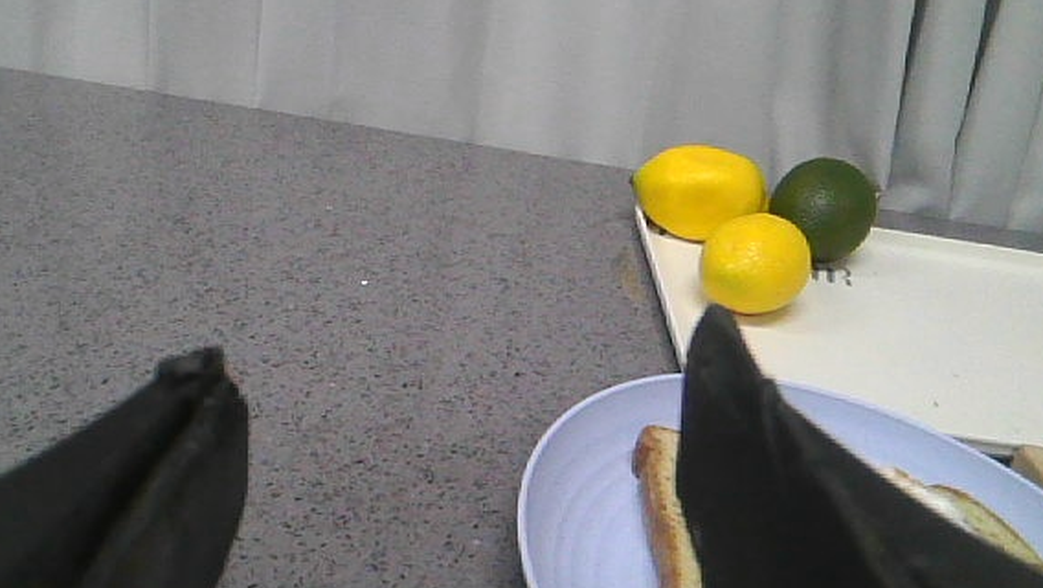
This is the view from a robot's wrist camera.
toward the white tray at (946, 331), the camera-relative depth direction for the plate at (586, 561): farther
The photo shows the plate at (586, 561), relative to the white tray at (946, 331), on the left.
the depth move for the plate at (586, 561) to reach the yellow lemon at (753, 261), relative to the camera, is farther
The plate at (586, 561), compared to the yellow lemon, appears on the left side in the image.
